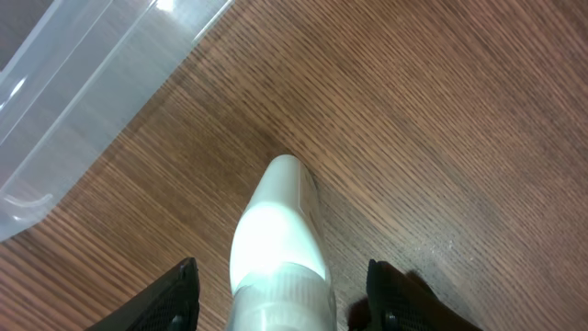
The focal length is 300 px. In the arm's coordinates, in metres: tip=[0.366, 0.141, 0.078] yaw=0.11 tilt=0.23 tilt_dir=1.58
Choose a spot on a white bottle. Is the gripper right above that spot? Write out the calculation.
White bottle: at (278, 269)
Going straight down, the gripper lands at: (290, 273)
Offset right in the picture: about -0.003 m
Offset up in the picture: about 0.006 m
Picture right, in the arm's axes = (cos(yaw), sin(yaw)) = (cos(0.11), sin(0.11)) = (0.994, 0.110)
Picture up, in the arm's axes = (-sin(yaw), cos(yaw)) = (-0.110, 0.994)
Move = offset right * picture right + offset up * picture up = -0.003 * (0.994, 0.110) + 0.006 * (-0.110, 0.994) = (-0.004, 0.006) m
Target = tip + move = (0.366, 0.141) + (-0.004, 0.006) = (0.362, 0.147) m
Length of the move = sqrt((-0.004)^2 + 0.006^2) = 0.007 m
Lined up (within 0.02 m)? 0.007 < 0.02, so yes
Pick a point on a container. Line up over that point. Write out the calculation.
Container: at (98, 51)
Going straight down, the gripper lands at: (290, 273)
Offset right in the picture: about -0.109 m
Offset up in the picture: about 0.081 m
Picture right, in the arm's axes = (cos(yaw), sin(yaw)) = (cos(0.11), sin(0.11)) = (0.994, 0.110)
Picture up, in the arm's axes = (-sin(yaw), cos(yaw)) = (-0.110, 0.994)
Move = offset right * picture right + offset up * picture up = -0.109 * (0.994, 0.110) + 0.081 * (-0.110, 0.994) = (-0.117, 0.069) m
Target = tip + move = (0.366, 0.141) + (-0.117, 0.069) = (0.249, 0.210) m
Length of the move = sqrt((-0.117)^2 + 0.069^2) = 0.136 m
Lined up before the move (within 0.02 m)? 0.136 >= 0.02, so no
